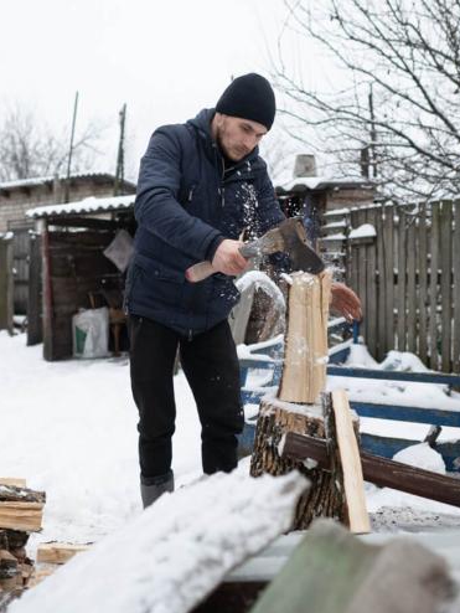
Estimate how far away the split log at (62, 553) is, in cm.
215.9
